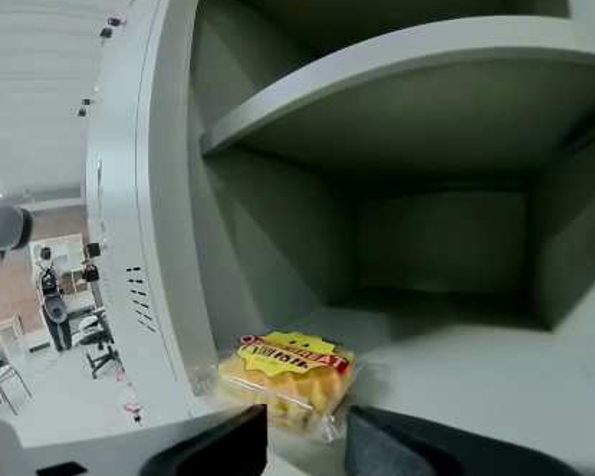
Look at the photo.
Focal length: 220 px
Give me the difference in range between the surface at <377, 304> and the surface at <282, 196>, the first being farther. Use a full sentence.
Answer:
The depth of the surface at <377, 304> exceeds that of the surface at <282, 196> by 5.5 cm.
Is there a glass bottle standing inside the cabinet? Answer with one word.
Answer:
No
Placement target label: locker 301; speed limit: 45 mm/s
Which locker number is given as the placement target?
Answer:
The placement target is locker 301.
In this picture, how far from the camera is the surface at <270, 161>? Use a full sentence.
Answer:
Relative to the camera, the surface at <270, 161> sits at a depth of 25.3 cm.
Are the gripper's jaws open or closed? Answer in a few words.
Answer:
The jaws are open.
From the camera, how far is the packet at <286, 370>? Use a full sentence.
Answer:
From where the picture was taken, the packet at <286, 370> is about 11.5 cm away.
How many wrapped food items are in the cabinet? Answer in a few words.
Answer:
Just one.
